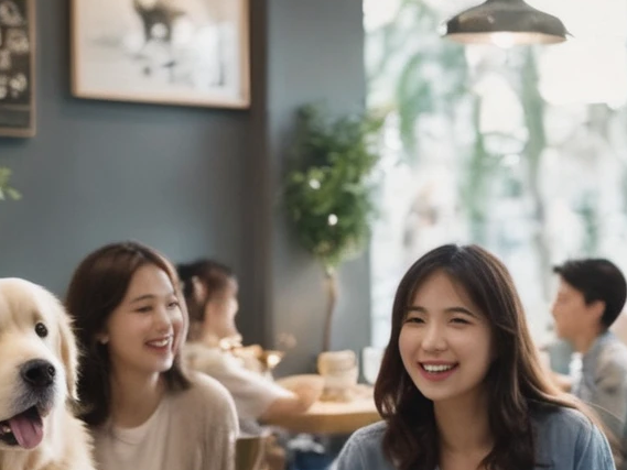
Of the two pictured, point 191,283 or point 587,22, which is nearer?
point 191,283

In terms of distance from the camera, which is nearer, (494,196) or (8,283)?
(8,283)

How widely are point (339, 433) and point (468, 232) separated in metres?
2.57

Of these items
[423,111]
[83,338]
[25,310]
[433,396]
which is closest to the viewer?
[25,310]

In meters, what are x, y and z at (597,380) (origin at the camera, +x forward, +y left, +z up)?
(4.91, -0.85, -0.44)

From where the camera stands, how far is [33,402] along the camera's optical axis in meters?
1.97

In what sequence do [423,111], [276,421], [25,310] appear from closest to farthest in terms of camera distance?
[25,310], [276,421], [423,111]

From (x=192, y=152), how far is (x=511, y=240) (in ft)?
7.25

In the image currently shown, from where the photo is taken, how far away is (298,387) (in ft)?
18.2

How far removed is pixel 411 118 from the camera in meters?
8.28

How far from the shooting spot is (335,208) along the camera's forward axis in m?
7.12

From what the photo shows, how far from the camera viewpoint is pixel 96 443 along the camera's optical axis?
3.45 meters

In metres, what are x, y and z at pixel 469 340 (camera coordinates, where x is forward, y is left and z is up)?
(2.74, -0.26, -0.18)

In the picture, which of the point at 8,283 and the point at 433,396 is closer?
the point at 8,283

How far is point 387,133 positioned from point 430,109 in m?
0.49

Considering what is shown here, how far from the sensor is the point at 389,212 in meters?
8.19

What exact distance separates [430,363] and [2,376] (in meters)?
0.94

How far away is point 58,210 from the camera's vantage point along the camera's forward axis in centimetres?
682

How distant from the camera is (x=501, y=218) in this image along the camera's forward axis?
28.5ft

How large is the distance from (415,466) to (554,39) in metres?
3.46

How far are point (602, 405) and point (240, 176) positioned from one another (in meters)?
2.87

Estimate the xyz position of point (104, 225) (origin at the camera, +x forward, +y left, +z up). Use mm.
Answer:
(6944, 861, 40)

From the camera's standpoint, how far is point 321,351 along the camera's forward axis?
24.2 feet
